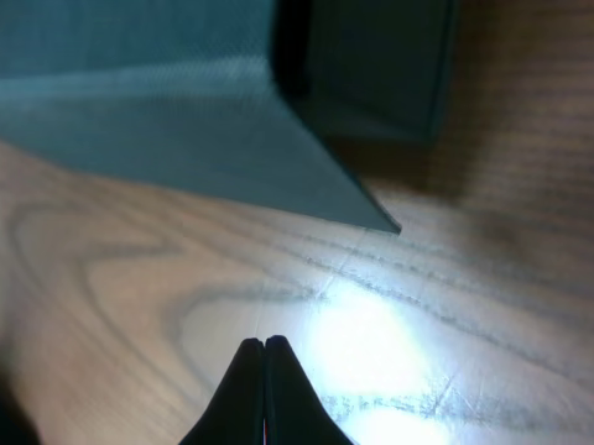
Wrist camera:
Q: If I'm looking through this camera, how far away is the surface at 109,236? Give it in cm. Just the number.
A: 23.8
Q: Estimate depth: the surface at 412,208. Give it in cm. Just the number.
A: 14.0
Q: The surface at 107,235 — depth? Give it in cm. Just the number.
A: 23.9
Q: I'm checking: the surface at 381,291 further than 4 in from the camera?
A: Yes
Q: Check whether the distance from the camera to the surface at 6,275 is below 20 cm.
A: No
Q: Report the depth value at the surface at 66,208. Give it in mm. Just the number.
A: 265
